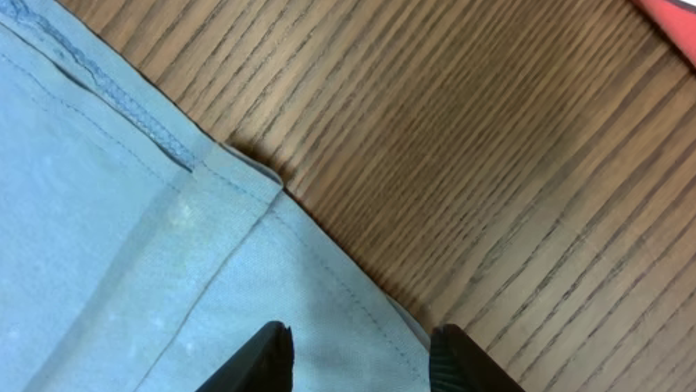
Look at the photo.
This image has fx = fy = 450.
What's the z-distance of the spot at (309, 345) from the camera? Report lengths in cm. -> 18.6 cm
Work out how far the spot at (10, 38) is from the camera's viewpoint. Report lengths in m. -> 0.165 m
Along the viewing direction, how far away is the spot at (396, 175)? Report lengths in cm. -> 16.9 cm
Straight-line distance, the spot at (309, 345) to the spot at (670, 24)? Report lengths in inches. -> 6.9 in
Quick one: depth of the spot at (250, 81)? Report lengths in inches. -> 6.5 in
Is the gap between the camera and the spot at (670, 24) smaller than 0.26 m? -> yes
